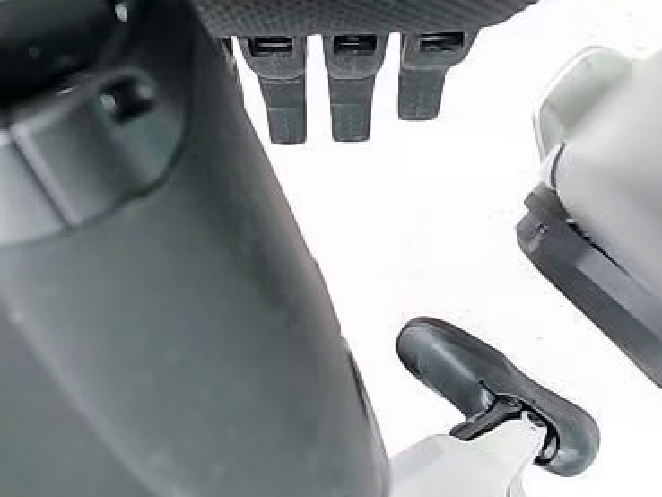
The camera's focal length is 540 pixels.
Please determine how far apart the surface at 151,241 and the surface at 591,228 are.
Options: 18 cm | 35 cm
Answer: 18 cm
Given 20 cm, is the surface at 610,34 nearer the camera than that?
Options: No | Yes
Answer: No
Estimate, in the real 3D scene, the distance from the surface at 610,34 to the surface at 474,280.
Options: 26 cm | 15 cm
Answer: 26 cm
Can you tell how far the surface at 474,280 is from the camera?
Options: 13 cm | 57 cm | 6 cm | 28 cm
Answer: 57 cm
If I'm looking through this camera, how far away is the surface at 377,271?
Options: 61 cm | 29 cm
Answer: 61 cm
